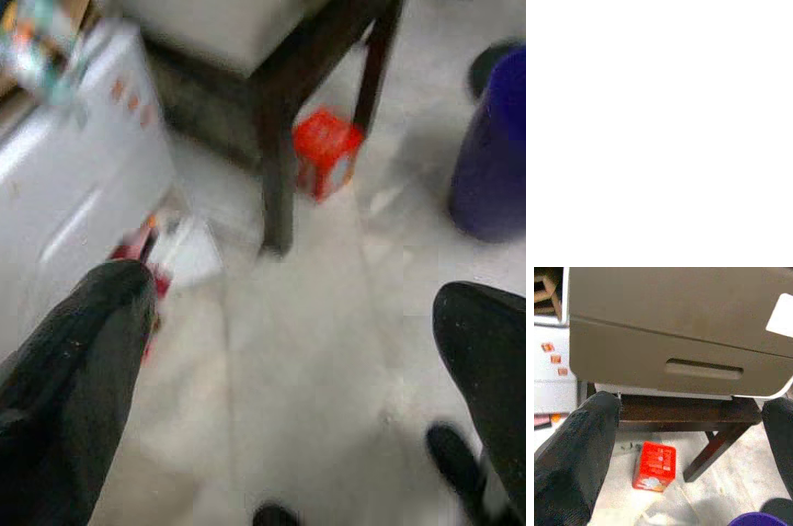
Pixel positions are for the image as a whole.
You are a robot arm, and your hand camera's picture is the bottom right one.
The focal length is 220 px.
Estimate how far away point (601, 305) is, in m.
0.222
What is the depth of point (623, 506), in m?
0.688
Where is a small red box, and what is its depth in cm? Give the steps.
Location: (655, 465)
Edge pixels: (651, 490), (660, 444)
Span in the image = sqrt((660 - 651)^2 + (490 - 444)^2) = 47 px
Actual span ≈ 15.7 cm
Depth = focal length * actual span / span in the image = 220 * 15.7 / 47 = 73.5 cm
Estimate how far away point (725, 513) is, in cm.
78.7
